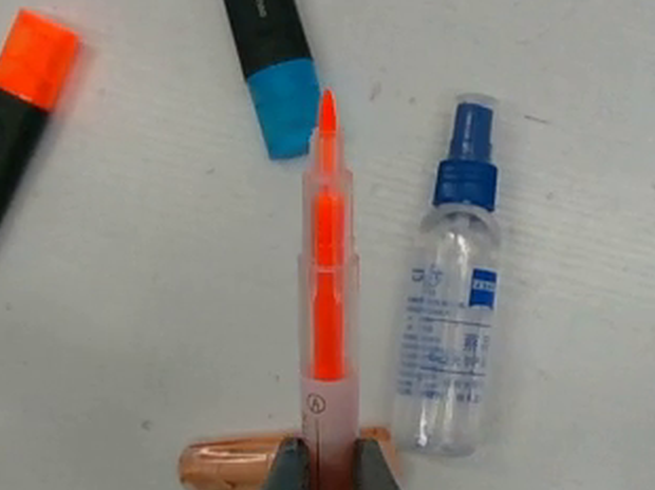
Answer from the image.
Q1. Length of the small blue-capped bottle seen at [451, 290]?
A. 9.1 inches B. 5.1 inches
A1. B

Q2. The small blue-capped bottle seen at [451, 290] — how wide is it in reality?
A. 2.3 inches B. 1.2 inches
A2. B

Q3. dist the orange-capped highlighter seen at [20, 96] to the small blue-capped bottle seen at [451, 290]?
A. 7.2 inches B. 3.7 inches C. 14.0 inches
A3. A

